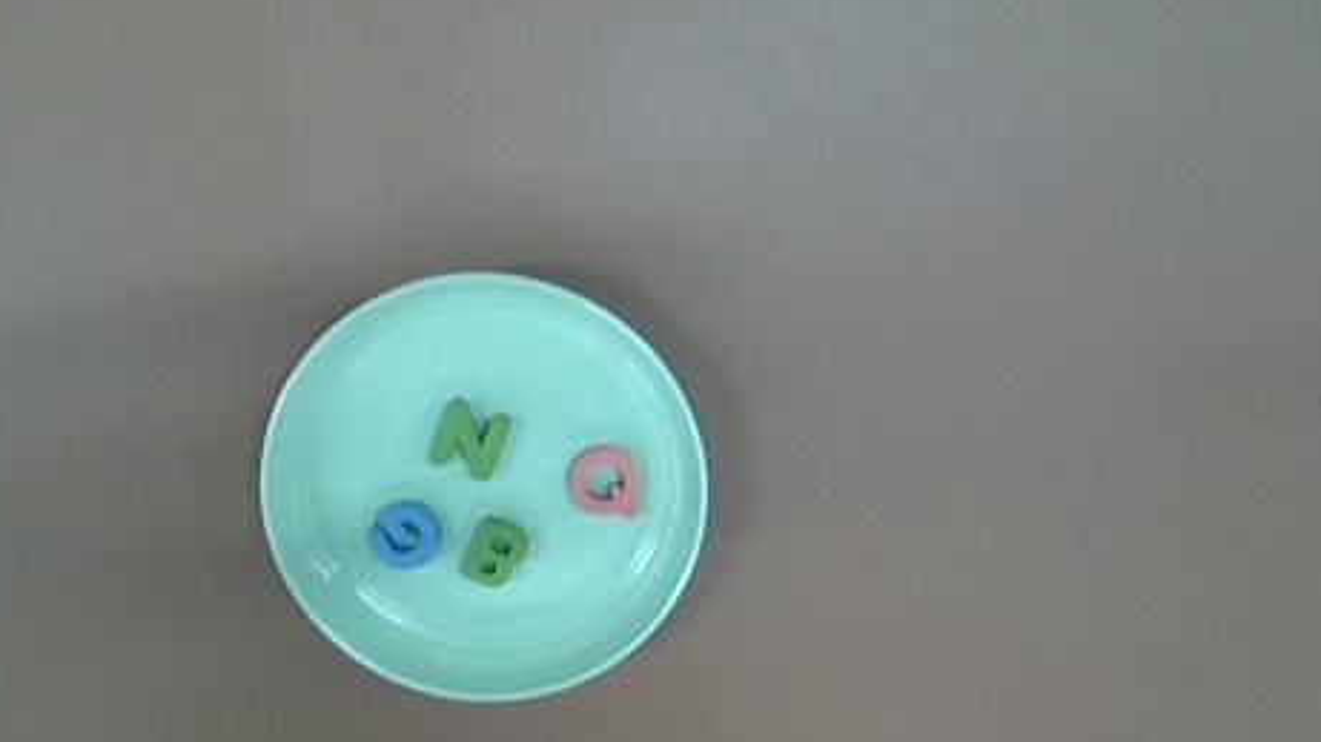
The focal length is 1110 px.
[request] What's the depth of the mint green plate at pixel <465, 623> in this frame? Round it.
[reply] Roughly 53 centimeters from the viewpoint.
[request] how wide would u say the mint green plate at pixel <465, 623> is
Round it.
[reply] Close to 20 centimeters.
